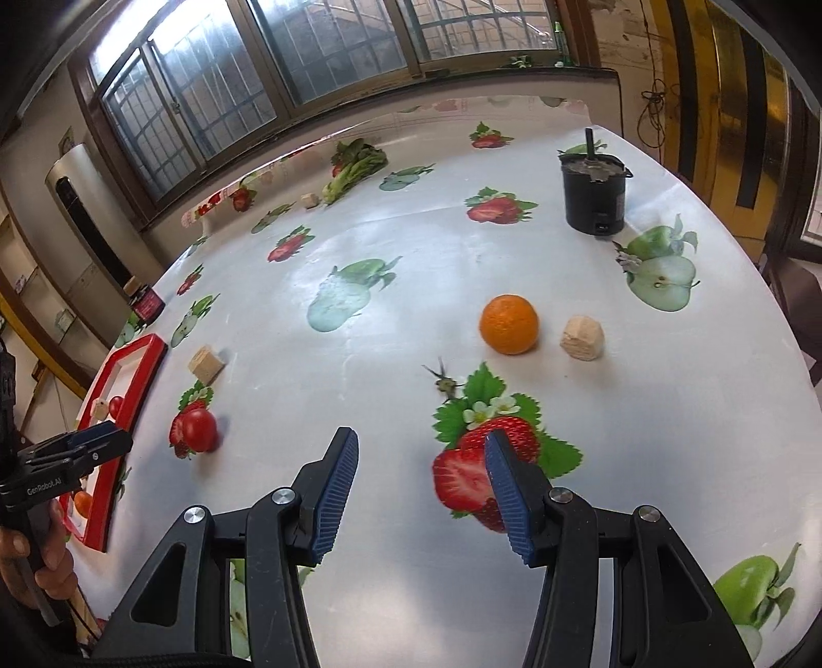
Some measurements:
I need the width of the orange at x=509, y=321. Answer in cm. Approx. 3.4 cm.
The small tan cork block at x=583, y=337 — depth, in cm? Approx. 15.3 cm.
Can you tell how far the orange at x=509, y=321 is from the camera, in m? Approx. 0.171 m.
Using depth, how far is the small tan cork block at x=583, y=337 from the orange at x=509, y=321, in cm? Approx. 4.3 cm.
